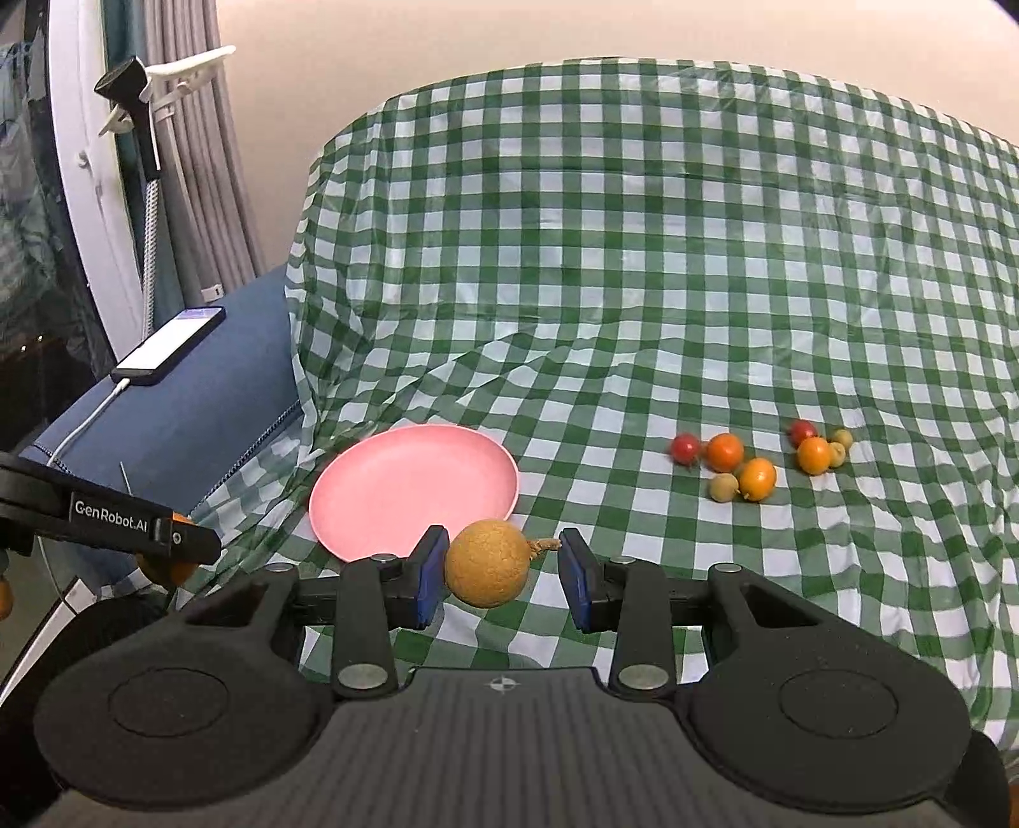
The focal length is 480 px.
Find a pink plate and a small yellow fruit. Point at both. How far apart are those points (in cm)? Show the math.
Pink plate: pixel (401, 481), depth ≈ 47.2 cm
Small yellow fruit: pixel (490, 556), depth ≈ 12.8 cm
Gap in the image plane ≈ 10.2 cm
Depth gap = 47.2 - 12.8 = 34.4 cm
Straight-line distance = sqrt(gap in the image plane^2 + depth gap^2) = sqrt(10.2^2 + 34.4^2) = 35.9 cm
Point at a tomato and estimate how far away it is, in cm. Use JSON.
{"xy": [684, 449], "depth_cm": 45.7}
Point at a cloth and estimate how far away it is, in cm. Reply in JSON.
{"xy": [585, 263], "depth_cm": 67.4}
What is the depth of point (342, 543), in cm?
40.5
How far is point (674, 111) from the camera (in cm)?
57.3
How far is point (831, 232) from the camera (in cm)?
54.7
